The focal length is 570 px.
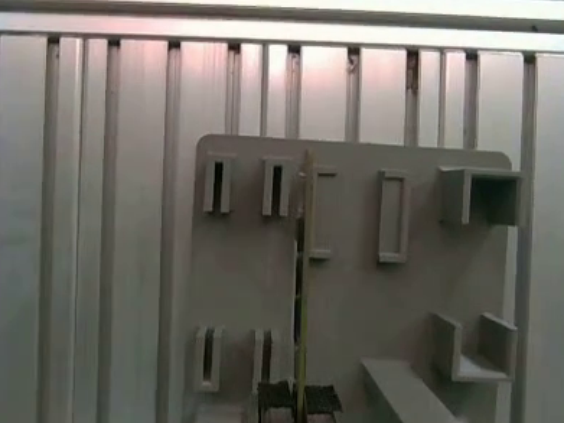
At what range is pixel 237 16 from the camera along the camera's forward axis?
37.9 cm

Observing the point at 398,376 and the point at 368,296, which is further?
the point at 368,296

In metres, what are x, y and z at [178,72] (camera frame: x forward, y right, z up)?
(0.378, -0.070, 0.093)

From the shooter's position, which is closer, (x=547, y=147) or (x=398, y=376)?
(x=398, y=376)

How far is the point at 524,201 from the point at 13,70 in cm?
35.2

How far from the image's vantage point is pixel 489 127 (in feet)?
1.270

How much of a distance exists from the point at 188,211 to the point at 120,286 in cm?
6.7

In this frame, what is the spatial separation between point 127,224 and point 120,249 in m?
0.017

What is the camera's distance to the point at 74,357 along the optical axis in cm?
37.7

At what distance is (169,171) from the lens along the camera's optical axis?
37.8 cm

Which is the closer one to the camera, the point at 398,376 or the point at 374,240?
the point at 398,376

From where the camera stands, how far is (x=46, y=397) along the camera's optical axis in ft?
1.240

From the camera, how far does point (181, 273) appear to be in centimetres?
37.7

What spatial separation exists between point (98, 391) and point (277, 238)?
15.7 cm

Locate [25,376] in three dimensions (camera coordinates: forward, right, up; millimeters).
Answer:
(374, -170, -109)

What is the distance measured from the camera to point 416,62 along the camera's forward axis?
38.5cm

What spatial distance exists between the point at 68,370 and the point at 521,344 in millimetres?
304

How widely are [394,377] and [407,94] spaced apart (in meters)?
0.184

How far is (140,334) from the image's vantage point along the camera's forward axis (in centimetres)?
37.7

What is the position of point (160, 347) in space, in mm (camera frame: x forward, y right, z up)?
(380, -81, -90)

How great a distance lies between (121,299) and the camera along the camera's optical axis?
1.233ft
